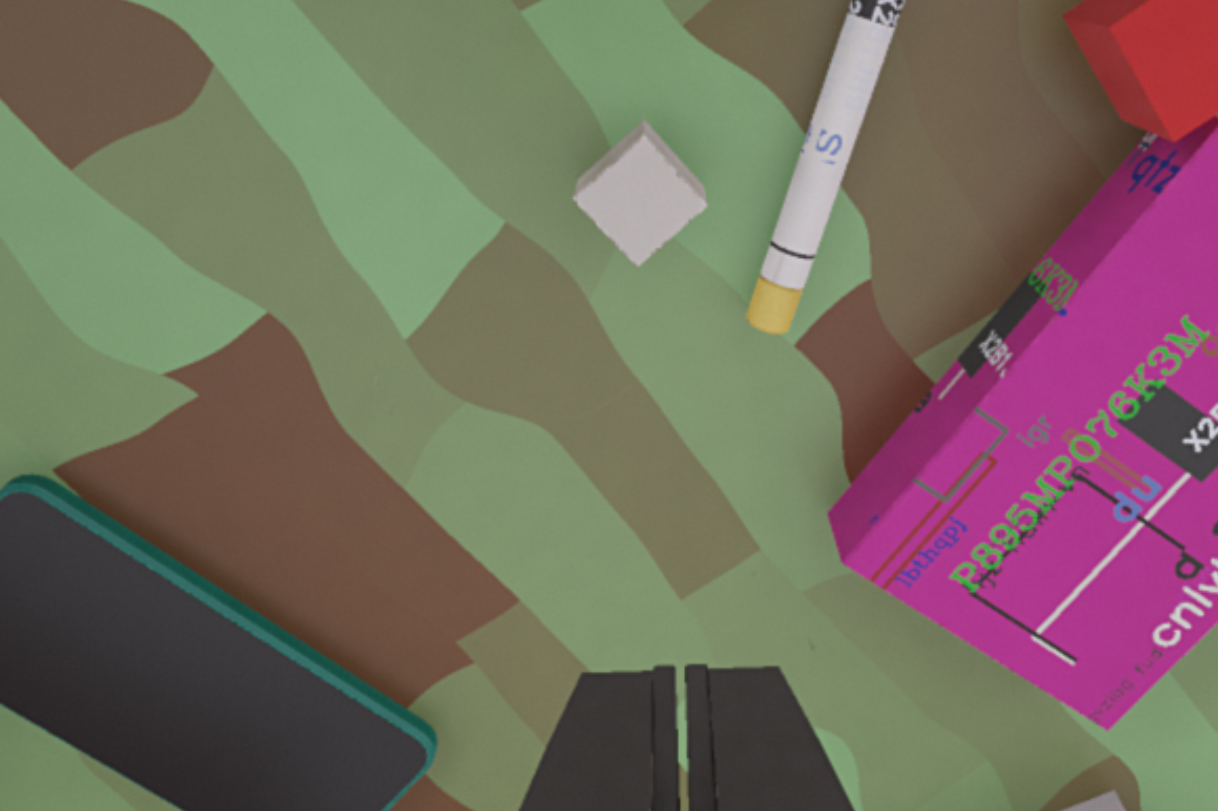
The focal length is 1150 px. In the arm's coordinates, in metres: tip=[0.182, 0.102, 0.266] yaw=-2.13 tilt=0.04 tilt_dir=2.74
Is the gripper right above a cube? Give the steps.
Cube: at (639, 194)
Where the gripper would land: (662, 228)
Offset right in the picture ≈ -0.005 m
Offset up in the picture ≈ 0.008 m
Picture right, in the arm's axes = (cos(yaw), sin(yaw)) = (cos(-2.13), sin(-2.13)) = (-0.531, -0.848)
Picture up, in the arm's axes = (-sin(yaw), cos(yaw)) = (0.848, -0.531)
Move = offset right × picture right + offset up × picture up = -0.005 × (-0.531, -0.848) + 0.008 × (0.848, -0.531) = (0.009, 0.000) m
New position = tip + move = (0.182, 0.102) + (0.009, 0.000) = (0.191, 0.102) m
Distance to move = √(0.009² + 0.000²) = 0.009 m
Lined up (within 0.02 m)? 0.009 < 0.02, so yes
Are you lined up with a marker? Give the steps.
Marker: at (851, 76)
Where the gripper would land: (662, 228)
Offset right in the picture ≈ 0.046 m
Offset up in the picture ≈ 0.034 m
Picture right, in the arm's axes = (cos(yaw), sin(yaw)) = (cos(-2.13), sin(-2.13)) = (-0.531, -0.848)
Picture up, in the arm's axes = (-sin(yaw), cos(yaw)) = (0.848, -0.531)
Move = offset right × picture right + offset up × picture up = 0.046 × (-0.531, -0.848) + 0.034 × (0.848, -0.531) = (0.004, -0.057) m
New position = tip + move = (0.182, 0.102) + (0.004, -0.057) = (0.186, 0.045) m
Distance to move = √(0.004² + (-0.057)²) = 0.057 m
Lined up (within 0.02 m)? 0.057 ≥ 0.02, so no
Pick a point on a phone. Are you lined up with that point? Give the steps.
Phone: at (171, 679)
Where the gripper would land: (662, 228)
Offset right in the picture ≈ -0.144 m
Offset up in the picture ≈ -0.134 m
Picture right, in the arm's axes = (cos(yaw), sin(yaw)) = (cos(-2.13), sin(-2.13)) = (-0.531, -0.848)
Picture up, in the arm's axes = (-sin(yaw), cos(yaw)) = (0.848, -0.531)
Move = offset right × picture right + offset up × picture up = -0.144 × (-0.531, -0.848) + (-0.134) × (0.848, -0.531) = (-0.037, 0.193) m
New position = tip + move = (0.182, 0.102) + (-0.037, 0.193) = (0.145, 0.295) m
Distance to move = √((-0.037)² + 0.193²) = 0.197 m
Lined up (within 0.02 m)? 0.197 ≥ 0.02, so no
